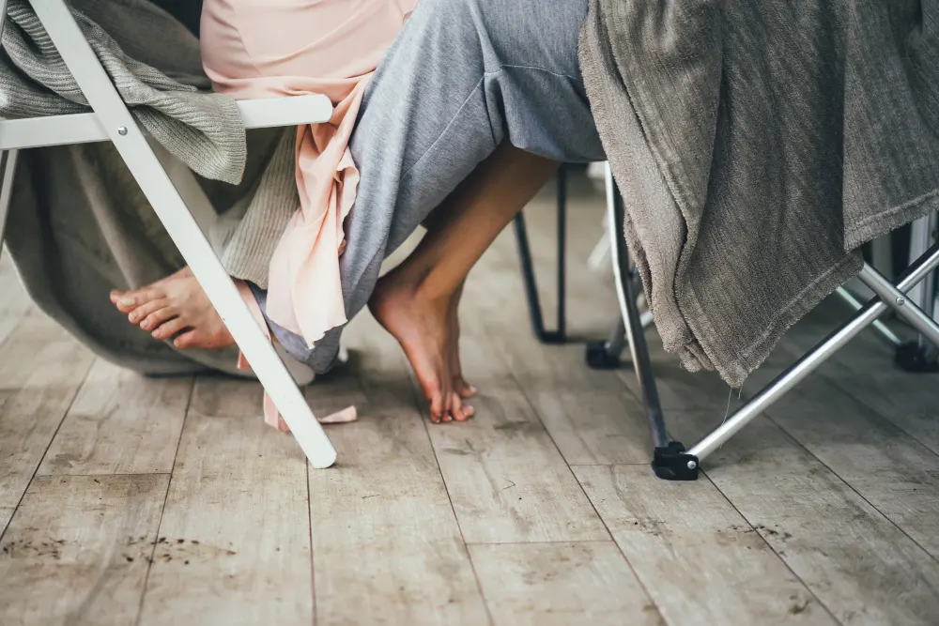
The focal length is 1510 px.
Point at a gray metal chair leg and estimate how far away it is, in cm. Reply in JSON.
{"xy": [639, 350], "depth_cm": 179.3}
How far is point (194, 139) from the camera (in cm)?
159.8
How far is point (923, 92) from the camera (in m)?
1.580
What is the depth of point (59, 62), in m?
1.577
